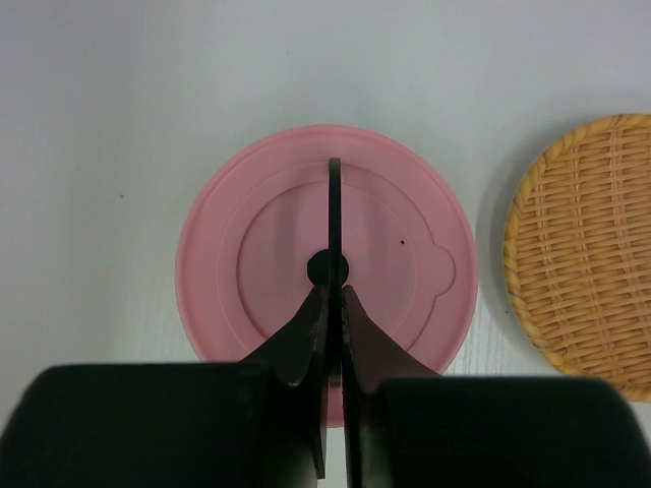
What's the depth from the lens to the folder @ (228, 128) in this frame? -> I can't spot any folder.
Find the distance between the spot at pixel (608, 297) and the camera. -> That's 252 millimetres.
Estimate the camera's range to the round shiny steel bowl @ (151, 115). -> The camera can't see the round shiny steel bowl from here.
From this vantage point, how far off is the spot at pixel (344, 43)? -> 259 millimetres, roughly.
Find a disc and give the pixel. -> (590, 255)
